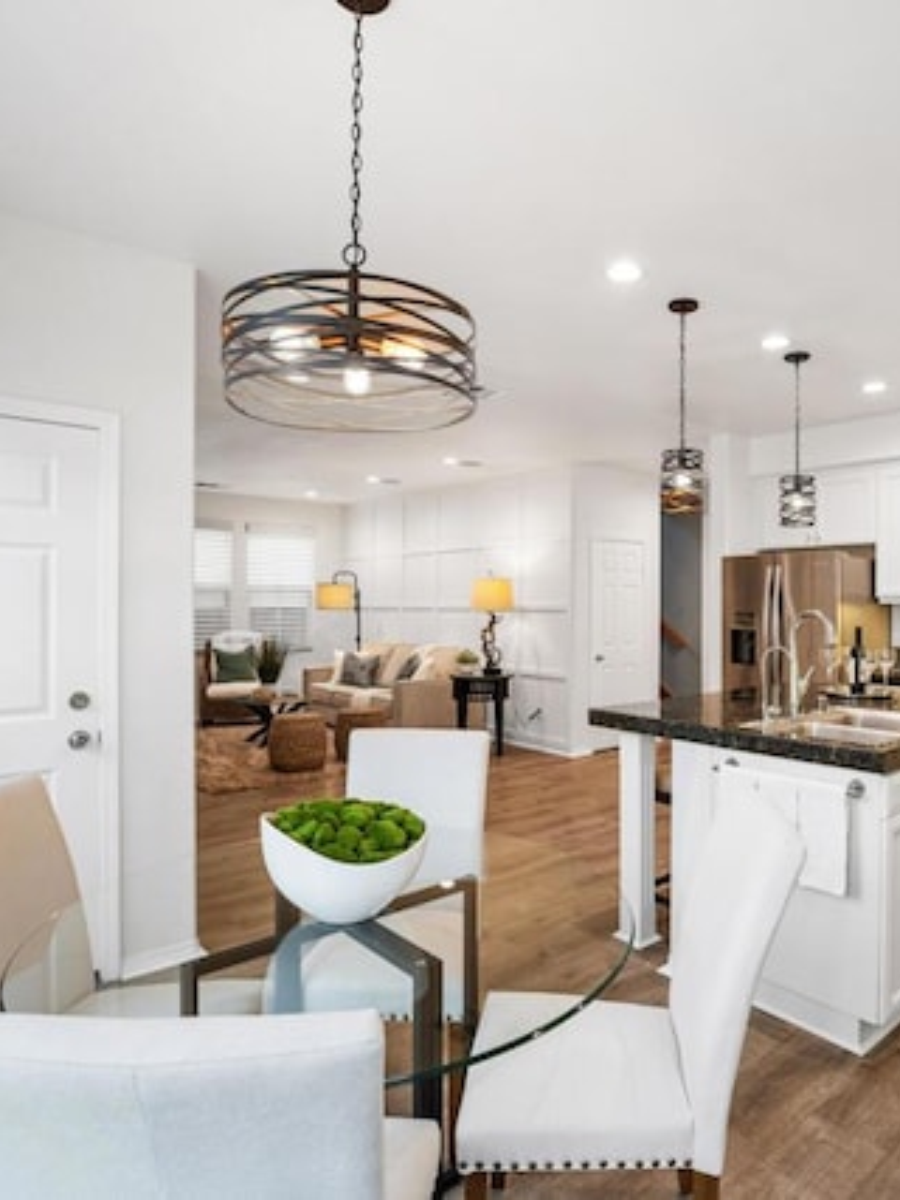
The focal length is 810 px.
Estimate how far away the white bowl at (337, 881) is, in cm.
152.5
